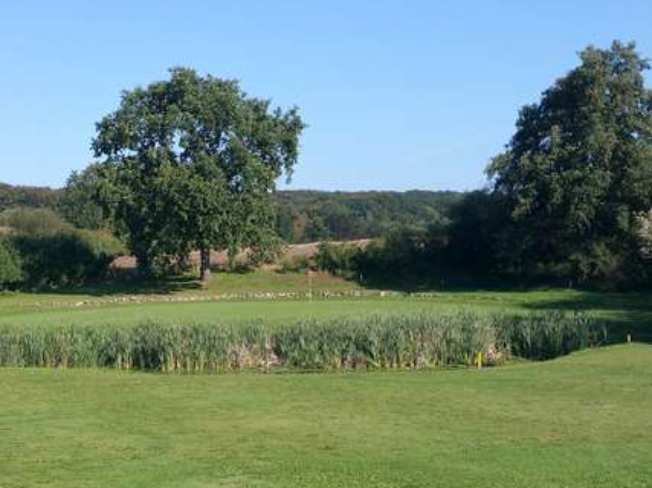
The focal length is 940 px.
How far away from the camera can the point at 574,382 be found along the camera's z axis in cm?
1777

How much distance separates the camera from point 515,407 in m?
14.9

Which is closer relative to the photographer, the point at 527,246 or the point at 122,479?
the point at 122,479

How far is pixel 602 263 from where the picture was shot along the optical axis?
46061 mm

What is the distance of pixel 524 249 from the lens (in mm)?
48334

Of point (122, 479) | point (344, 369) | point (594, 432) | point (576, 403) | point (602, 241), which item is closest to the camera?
point (122, 479)

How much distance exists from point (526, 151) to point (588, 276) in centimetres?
723

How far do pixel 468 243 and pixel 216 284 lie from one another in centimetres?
1489

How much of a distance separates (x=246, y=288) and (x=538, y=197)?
15.9 metres

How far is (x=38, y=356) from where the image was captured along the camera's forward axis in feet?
72.2

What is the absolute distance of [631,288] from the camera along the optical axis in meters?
46.9

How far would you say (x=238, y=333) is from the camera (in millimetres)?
22873

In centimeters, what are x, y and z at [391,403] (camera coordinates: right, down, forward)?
(106, 259, 1537)

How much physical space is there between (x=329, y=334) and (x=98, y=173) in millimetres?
30113

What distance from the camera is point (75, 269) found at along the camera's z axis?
51.1m

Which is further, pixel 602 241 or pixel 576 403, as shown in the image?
pixel 602 241

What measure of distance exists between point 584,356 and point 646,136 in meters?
28.5

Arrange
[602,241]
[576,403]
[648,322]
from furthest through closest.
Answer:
[602,241] → [648,322] → [576,403]

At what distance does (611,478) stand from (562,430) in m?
2.73

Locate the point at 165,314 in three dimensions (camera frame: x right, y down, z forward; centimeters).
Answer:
(-583, 258, 3407)

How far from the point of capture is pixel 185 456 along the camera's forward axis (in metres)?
11.3

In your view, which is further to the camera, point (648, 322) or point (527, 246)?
point (527, 246)

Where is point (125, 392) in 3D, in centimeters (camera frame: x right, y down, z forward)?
(-358, 266, 1673)
